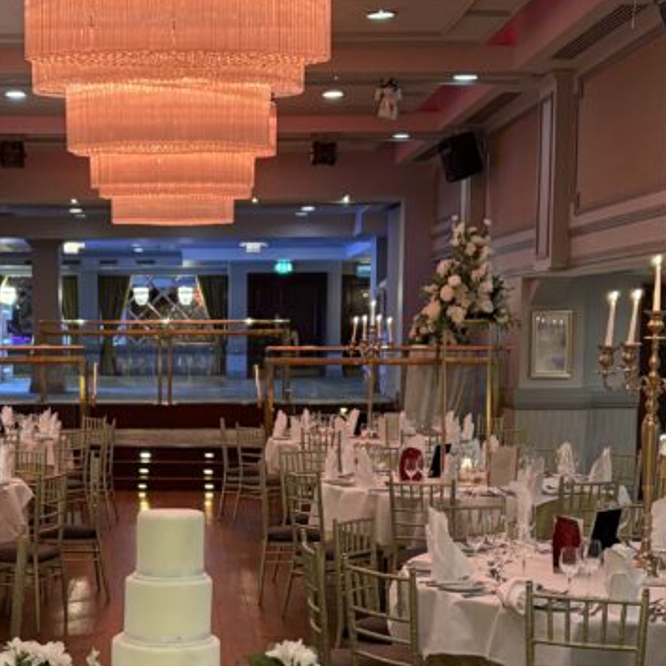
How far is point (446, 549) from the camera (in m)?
5.282
